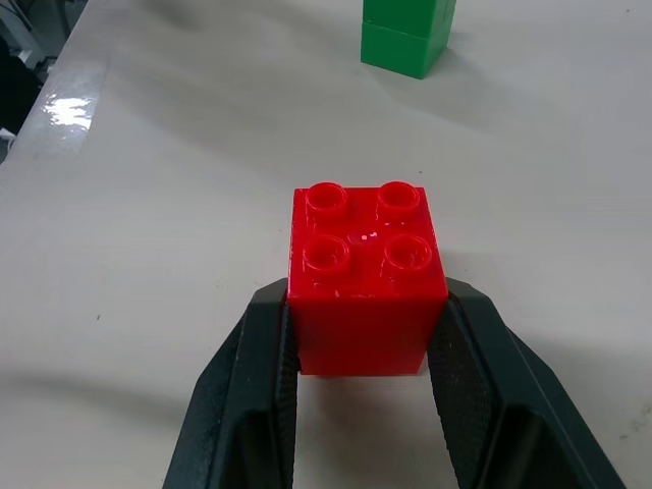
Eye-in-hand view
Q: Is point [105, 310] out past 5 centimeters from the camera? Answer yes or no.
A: Yes.
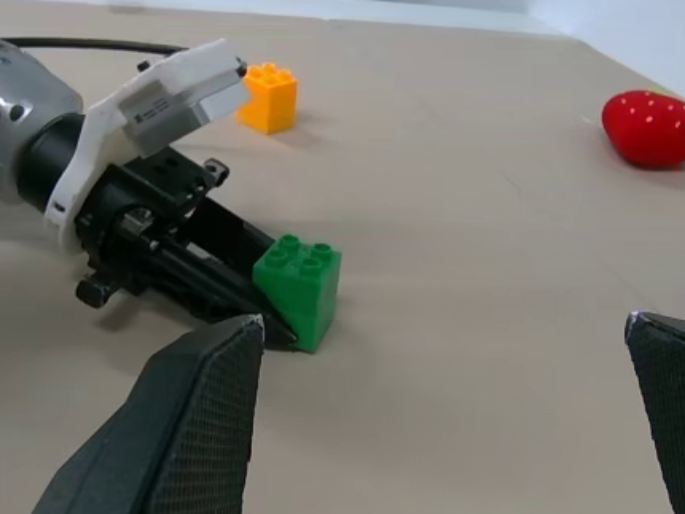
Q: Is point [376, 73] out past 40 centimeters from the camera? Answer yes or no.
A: Yes.
